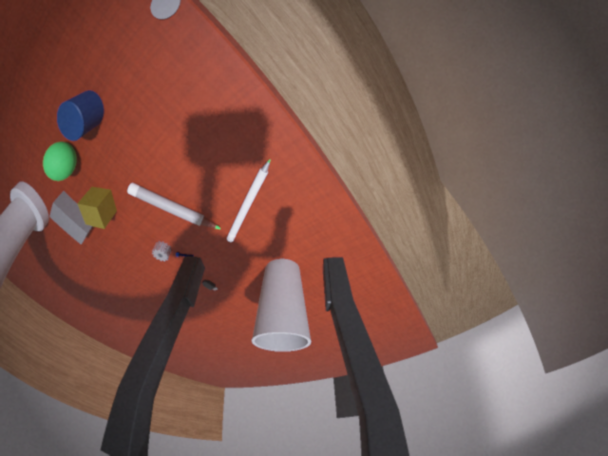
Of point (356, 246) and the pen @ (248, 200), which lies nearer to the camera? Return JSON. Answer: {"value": "pen @ (248, 200)"}
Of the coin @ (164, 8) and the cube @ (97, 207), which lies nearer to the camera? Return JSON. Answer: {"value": "coin"}
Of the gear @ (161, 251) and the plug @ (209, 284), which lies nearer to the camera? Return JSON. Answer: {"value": "gear"}
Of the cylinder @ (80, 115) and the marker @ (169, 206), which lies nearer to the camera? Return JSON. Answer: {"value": "cylinder"}
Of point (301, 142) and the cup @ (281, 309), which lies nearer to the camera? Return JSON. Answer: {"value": "point (301, 142)"}
